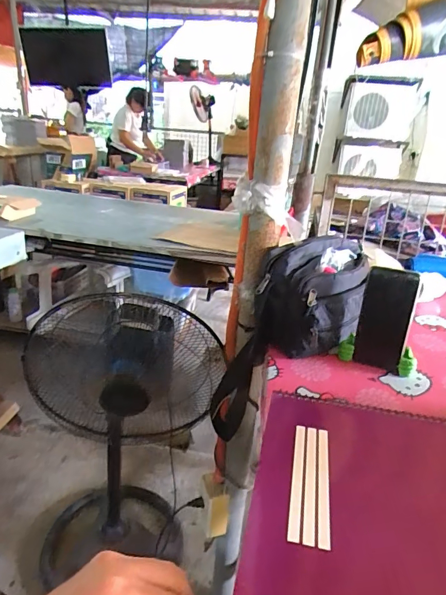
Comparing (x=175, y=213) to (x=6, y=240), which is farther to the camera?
(x=175, y=213)

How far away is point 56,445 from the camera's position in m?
1.611

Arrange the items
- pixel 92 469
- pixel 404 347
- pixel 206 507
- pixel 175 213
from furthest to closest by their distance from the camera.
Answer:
pixel 175 213, pixel 92 469, pixel 206 507, pixel 404 347

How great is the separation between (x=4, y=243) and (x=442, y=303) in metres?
1.194

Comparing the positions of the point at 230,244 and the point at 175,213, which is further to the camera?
the point at 175,213

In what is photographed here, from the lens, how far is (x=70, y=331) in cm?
207.7

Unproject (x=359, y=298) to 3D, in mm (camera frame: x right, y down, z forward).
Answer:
(231, 1, 689)

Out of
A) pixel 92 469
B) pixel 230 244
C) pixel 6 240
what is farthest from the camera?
pixel 230 244

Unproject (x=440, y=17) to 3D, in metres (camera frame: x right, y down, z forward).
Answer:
(0.607, -0.783, 1.136)

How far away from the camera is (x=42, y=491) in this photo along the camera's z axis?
145.2cm

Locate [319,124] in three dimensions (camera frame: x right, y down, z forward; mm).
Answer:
(273, -488, 1149)

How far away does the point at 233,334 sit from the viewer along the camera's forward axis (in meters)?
0.804

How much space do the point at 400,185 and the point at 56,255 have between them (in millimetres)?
1505

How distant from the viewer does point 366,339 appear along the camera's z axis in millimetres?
661

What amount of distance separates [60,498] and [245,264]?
3.965ft

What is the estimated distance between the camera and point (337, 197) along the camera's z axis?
4.263 feet

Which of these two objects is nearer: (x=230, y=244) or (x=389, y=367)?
(x=389, y=367)

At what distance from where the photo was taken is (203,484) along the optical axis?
3.058 ft

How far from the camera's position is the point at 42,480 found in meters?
1.473

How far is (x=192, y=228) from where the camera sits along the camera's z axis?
2004 mm

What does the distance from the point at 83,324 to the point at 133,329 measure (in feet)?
4.356

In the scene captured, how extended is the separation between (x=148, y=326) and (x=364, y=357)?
0.445m

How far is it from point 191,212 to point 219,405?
5.366ft
